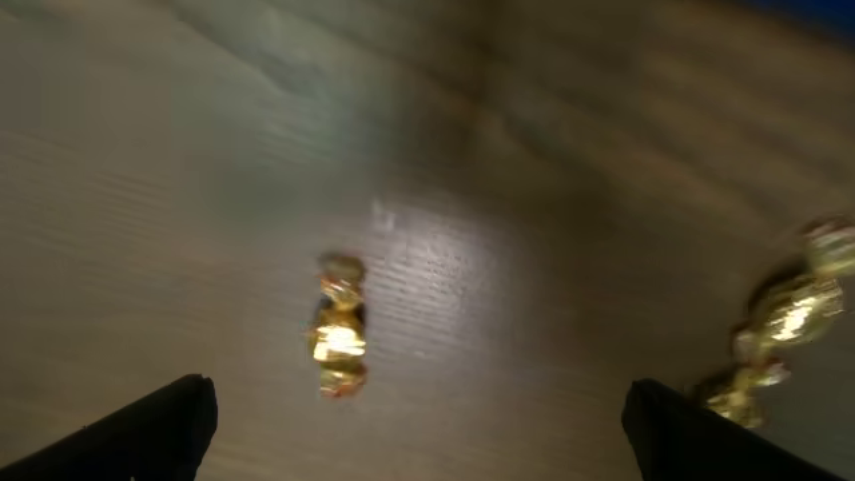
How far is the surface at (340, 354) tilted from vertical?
about 75°

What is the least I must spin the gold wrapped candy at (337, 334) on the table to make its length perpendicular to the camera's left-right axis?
about 2°

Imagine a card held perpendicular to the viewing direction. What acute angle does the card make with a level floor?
about 19°

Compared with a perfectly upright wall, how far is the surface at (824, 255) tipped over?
about 80°

